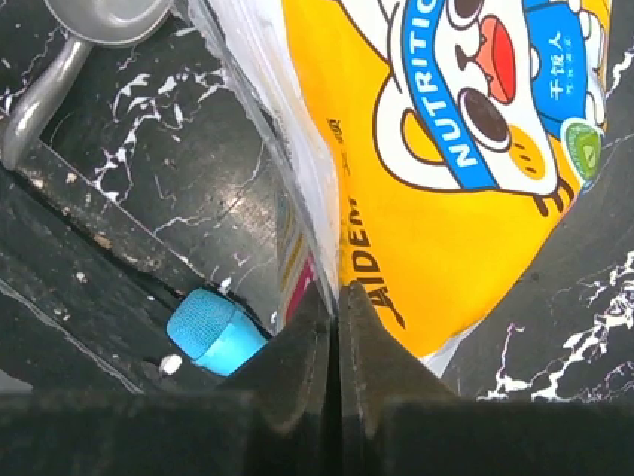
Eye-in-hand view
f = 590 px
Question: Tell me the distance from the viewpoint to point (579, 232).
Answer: 402 millimeters

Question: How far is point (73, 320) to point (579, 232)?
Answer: 370 millimeters

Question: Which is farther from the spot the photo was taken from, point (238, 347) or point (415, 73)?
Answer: point (238, 347)

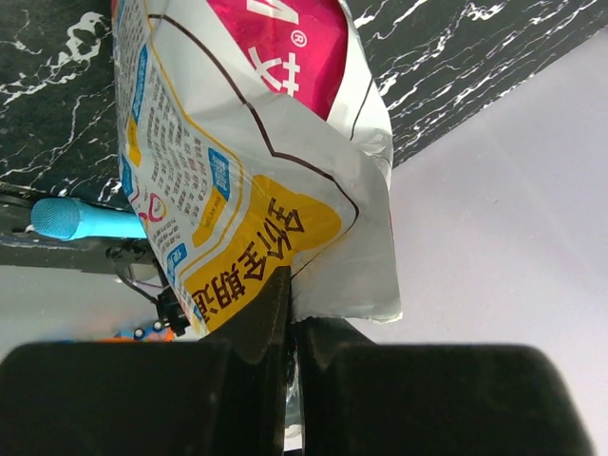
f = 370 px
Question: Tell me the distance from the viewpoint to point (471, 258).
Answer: 683 millimeters

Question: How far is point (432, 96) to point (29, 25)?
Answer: 498 millimeters

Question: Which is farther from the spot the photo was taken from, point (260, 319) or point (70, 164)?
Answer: point (70, 164)

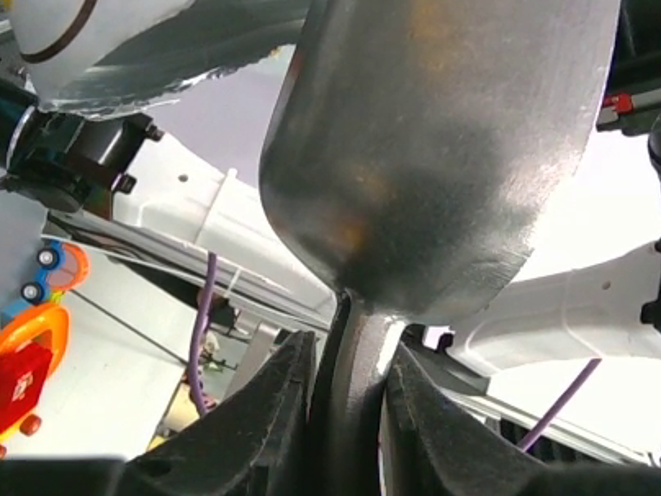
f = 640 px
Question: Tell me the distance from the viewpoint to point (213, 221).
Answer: 476 millimeters

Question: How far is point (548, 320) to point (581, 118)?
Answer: 353 millimeters

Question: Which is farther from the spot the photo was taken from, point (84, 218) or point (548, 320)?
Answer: point (84, 218)

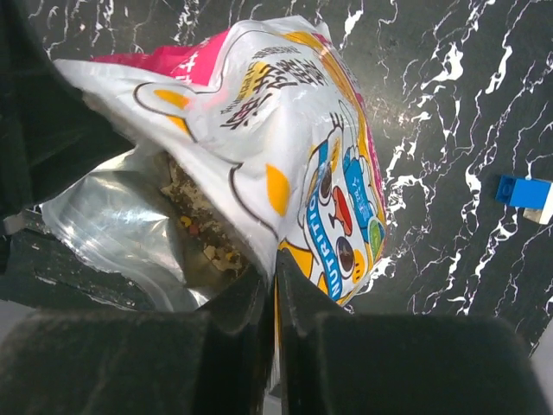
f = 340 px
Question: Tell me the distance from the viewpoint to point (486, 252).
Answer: 435 millimeters

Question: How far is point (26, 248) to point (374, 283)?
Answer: 507 millimeters

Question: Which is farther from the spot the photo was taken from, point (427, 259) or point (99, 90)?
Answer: point (427, 259)

